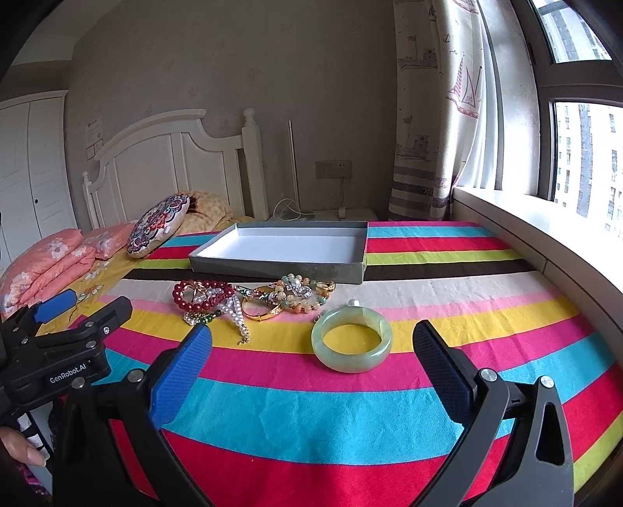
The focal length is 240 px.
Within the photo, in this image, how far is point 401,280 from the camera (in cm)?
31.7

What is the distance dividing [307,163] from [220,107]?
1.860 ft

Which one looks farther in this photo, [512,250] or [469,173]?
[469,173]

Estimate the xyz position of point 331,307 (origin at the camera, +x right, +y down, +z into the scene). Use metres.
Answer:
(0.022, 0.058, 0.281)

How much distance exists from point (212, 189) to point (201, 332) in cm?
124.8

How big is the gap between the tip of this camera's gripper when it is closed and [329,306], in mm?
154

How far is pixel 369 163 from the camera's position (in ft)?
3.57

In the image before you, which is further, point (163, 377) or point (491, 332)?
point (491, 332)

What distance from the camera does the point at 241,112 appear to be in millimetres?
1012

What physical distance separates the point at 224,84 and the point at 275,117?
36.2 cm

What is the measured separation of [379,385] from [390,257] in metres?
0.24

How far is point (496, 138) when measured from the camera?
1.717 ft

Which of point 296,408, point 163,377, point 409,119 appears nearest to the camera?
point 163,377

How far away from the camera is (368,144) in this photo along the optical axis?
1047 mm

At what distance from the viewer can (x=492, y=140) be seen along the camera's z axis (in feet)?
1.74

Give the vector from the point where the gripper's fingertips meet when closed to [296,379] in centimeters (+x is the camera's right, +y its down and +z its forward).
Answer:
(-1.6, 7.0, 6.3)

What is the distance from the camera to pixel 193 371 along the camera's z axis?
0.09 m

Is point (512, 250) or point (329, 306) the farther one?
point (512, 250)

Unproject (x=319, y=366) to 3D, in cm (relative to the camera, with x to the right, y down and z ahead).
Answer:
(0.5, 9.9, 20.3)

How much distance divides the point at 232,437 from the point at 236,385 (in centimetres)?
5.3

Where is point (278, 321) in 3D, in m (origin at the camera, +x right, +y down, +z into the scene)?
(-0.040, 0.072, 0.266)

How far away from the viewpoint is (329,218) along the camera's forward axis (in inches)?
41.56

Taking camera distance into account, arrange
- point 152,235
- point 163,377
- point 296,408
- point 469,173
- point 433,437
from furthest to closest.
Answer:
point 152,235 → point 469,173 → point 296,408 → point 433,437 → point 163,377

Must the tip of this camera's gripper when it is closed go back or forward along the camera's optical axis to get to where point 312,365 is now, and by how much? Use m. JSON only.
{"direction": "forward", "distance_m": 0.076}

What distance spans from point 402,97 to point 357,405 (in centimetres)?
98.2

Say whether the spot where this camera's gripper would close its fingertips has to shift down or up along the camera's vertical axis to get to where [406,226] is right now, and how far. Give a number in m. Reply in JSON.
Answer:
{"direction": "up", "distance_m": 0.109}

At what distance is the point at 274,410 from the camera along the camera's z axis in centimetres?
16.4
